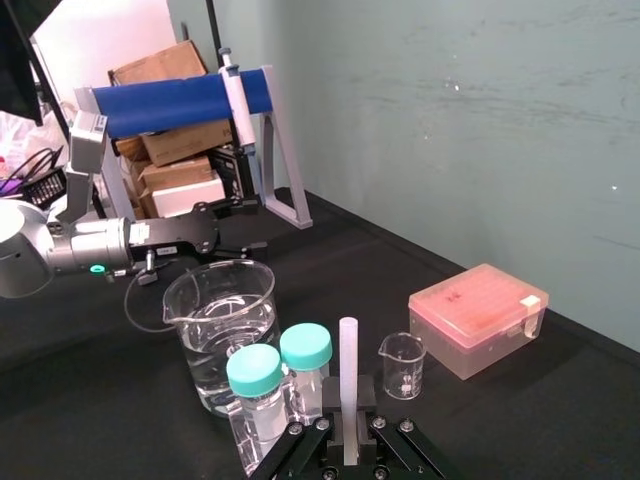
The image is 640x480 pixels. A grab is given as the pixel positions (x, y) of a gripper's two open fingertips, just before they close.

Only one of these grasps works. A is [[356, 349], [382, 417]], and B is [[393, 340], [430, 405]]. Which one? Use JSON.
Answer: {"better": "B", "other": "slips"}

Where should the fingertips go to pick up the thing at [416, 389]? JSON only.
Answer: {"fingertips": [[368, 368], [437, 373]]}

